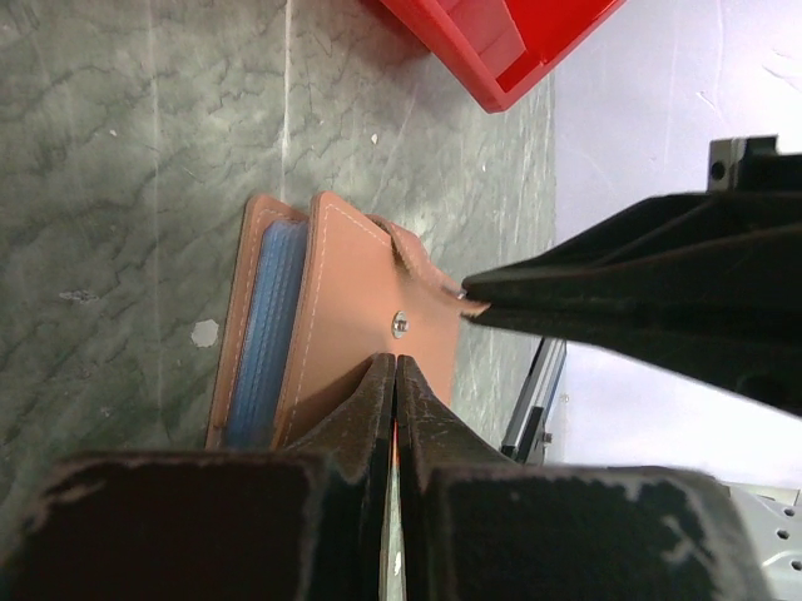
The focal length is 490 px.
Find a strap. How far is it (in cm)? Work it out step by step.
Pixel: (407, 244)
Opposite edges: (371, 216), (475, 315)
Apparent size = √((475 - 371)² + (315 - 216)²) = 144 px
Real size ≈ 4.4 cm
Distance from the camera = focal length · real size / apparent size = 490 · 4.4 / 144 = 15.0 cm
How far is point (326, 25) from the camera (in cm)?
14.6
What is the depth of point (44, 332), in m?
0.082
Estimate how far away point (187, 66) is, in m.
0.104
